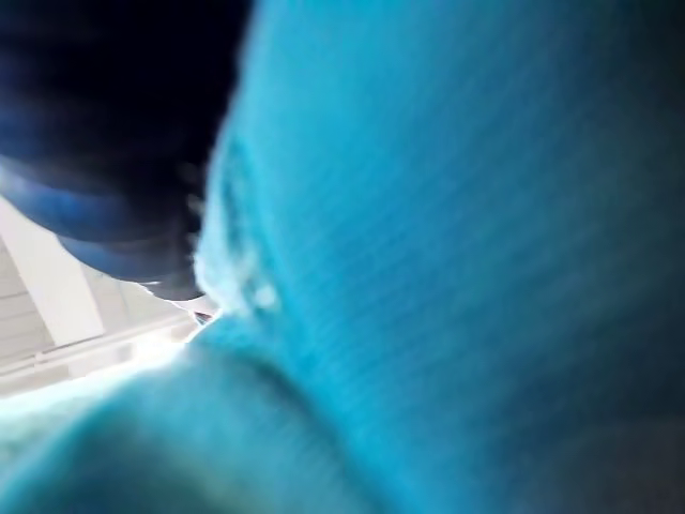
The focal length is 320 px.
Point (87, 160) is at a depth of 6.9 centimetres.
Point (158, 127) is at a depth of 6.5 centimetres.
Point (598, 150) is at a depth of 3.2 centimetres.
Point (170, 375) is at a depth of 7.0 centimetres.
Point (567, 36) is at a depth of 4.3 centimetres.
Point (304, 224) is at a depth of 8.0 centimetres.
